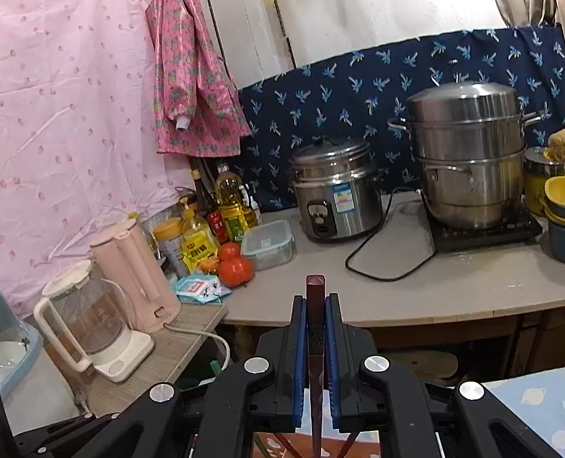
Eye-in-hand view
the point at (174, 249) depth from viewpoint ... 89.5 centimeters
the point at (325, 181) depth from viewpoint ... 78.2 centimeters
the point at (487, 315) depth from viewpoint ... 44.3 centimeters
